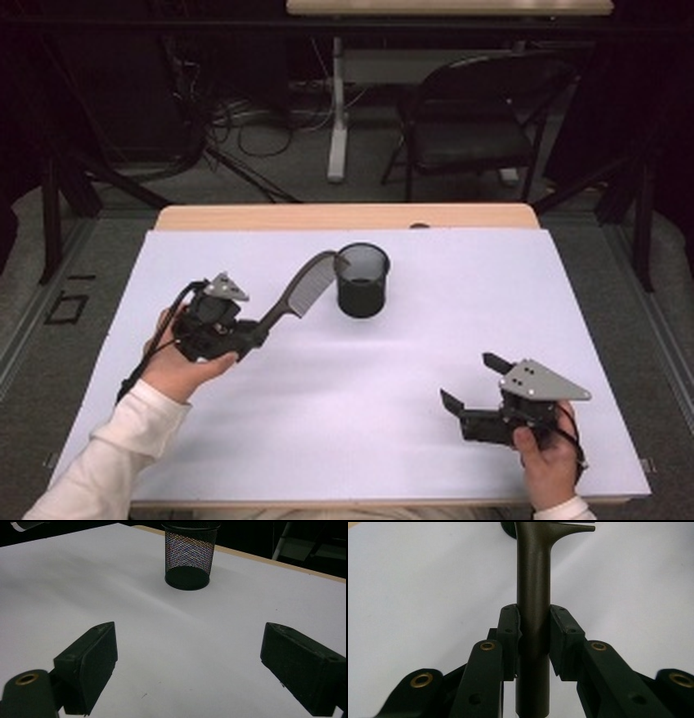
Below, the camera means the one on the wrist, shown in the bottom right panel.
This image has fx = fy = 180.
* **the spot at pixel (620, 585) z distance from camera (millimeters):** 236
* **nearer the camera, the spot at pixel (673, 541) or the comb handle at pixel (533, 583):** comb handle at pixel (533, 583)
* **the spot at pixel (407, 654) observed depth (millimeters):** 201
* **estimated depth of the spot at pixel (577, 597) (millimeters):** 229
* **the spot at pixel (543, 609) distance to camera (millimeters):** 84
